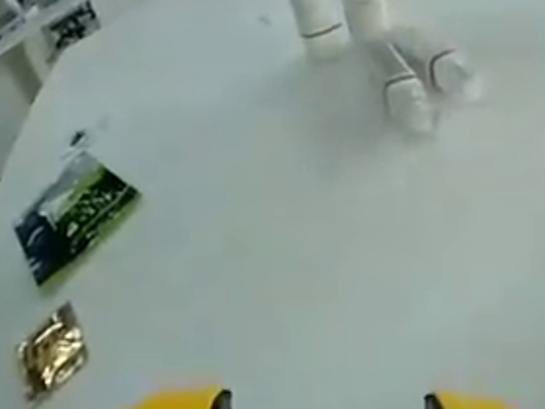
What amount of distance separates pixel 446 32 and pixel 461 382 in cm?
36.3

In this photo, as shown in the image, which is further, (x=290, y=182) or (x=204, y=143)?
(x=204, y=143)

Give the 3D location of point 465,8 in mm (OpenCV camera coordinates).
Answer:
(227, -240, 421)

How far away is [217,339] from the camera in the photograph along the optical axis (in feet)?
0.725

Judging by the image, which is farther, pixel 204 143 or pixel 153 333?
pixel 204 143

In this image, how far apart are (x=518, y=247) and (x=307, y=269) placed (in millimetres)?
121

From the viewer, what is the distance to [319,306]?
0.706 ft

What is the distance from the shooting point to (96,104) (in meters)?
0.544

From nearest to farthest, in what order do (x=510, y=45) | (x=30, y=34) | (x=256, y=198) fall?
(x=256, y=198) → (x=510, y=45) → (x=30, y=34)

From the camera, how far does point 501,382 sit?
0.153 m

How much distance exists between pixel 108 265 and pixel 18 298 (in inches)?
4.24

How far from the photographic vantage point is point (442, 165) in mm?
256

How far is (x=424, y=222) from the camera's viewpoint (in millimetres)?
230

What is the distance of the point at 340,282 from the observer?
8.70 inches

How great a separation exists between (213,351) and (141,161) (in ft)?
0.732

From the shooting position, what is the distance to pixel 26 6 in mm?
3889

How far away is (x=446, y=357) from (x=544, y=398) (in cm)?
5.2

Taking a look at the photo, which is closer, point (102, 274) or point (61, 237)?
point (102, 274)

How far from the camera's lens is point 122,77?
22.96 inches

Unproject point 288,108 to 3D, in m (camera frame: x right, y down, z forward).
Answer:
(0.013, -0.085, 0.361)

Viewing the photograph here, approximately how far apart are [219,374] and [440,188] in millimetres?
171

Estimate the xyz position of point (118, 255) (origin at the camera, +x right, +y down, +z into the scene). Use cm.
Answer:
(-11.9, 3.8, 29.9)

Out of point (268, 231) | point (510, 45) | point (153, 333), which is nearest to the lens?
point (153, 333)
